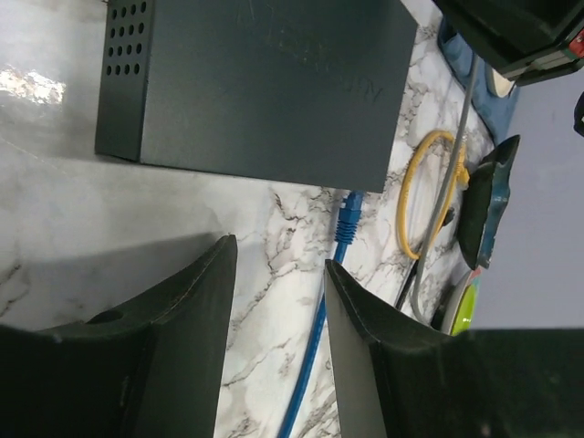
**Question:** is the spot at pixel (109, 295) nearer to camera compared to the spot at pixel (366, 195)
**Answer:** yes

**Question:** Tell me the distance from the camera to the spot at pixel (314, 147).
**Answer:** Around 15.0 cm.

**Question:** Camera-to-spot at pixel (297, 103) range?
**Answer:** The spot at pixel (297, 103) sits about 13.6 cm away.

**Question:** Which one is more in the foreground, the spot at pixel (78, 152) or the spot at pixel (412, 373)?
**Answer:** Looks like the spot at pixel (412, 373).

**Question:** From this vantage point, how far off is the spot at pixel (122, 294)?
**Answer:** Depth: 12.3 cm.

